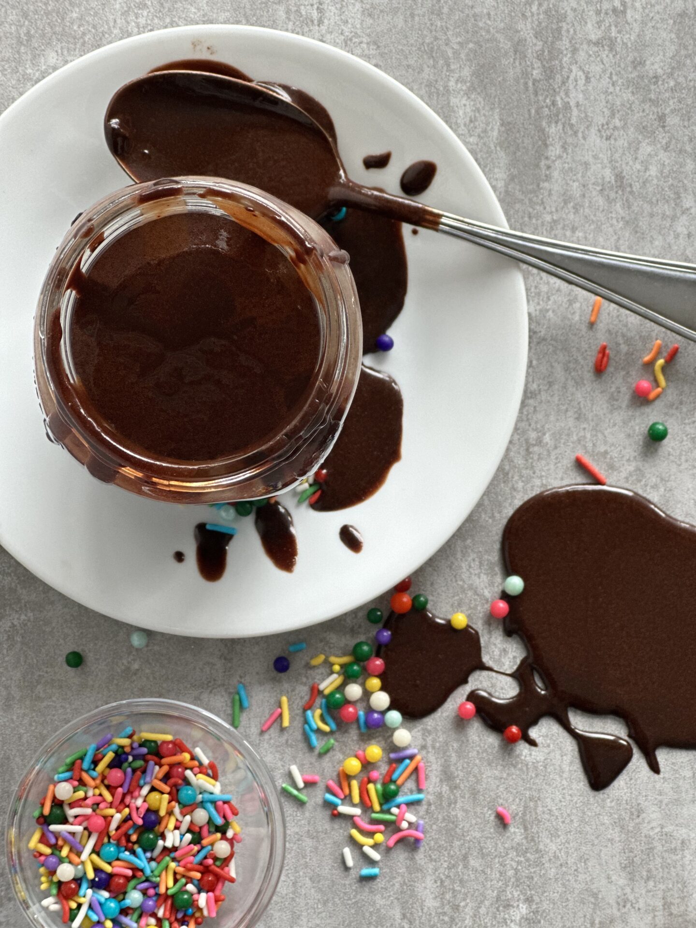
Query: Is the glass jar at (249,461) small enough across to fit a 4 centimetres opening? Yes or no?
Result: no
